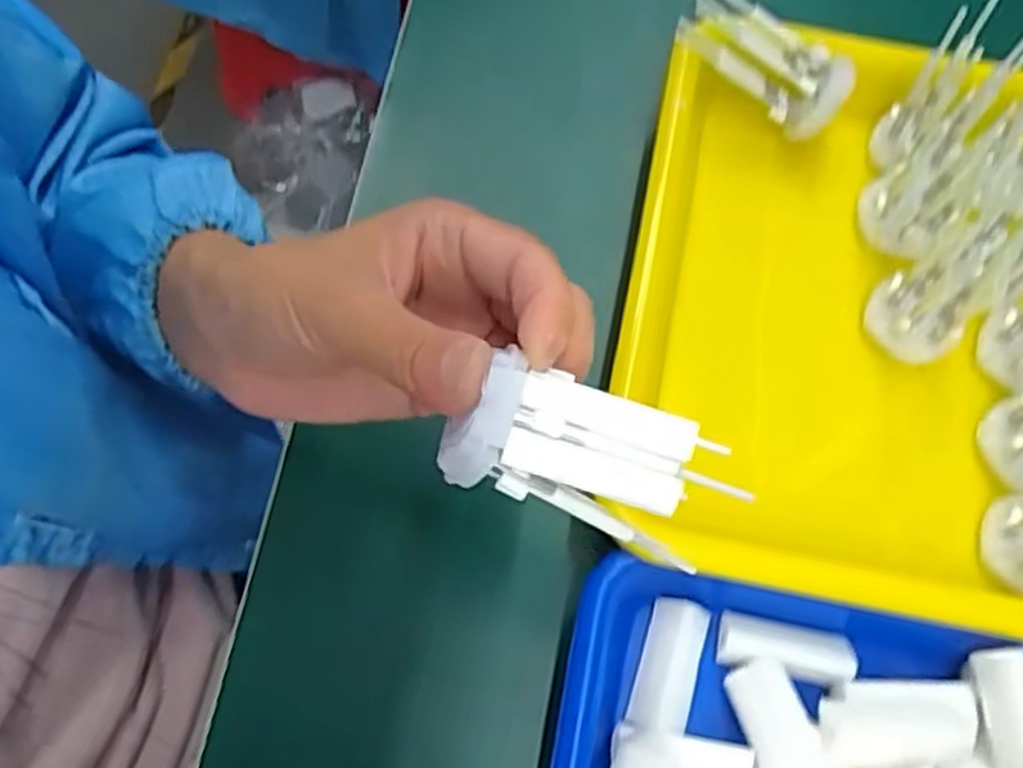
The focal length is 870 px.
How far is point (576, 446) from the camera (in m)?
0.205
